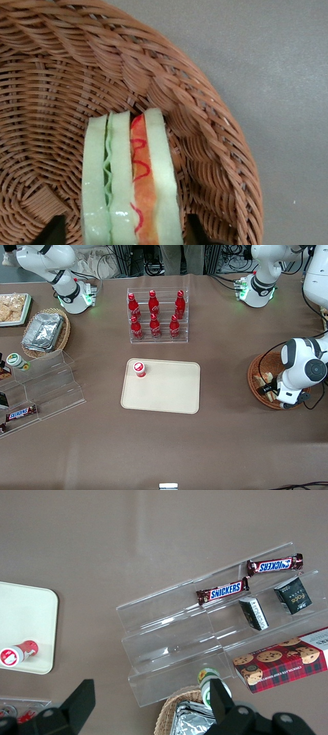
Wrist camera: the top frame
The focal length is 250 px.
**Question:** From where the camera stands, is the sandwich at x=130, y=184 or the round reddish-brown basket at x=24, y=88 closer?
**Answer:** The nearer one is the sandwich.

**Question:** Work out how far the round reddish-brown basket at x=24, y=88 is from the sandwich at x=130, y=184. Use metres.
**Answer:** 0.104 metres

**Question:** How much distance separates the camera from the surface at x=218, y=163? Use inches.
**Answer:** 5.7 inches or so.

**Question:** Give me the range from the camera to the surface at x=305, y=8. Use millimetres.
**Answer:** 162 millimetres or so.

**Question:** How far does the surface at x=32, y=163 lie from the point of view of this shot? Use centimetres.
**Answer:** I'd say 18.0 centimetres.

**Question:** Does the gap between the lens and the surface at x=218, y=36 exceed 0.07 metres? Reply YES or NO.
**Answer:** YES

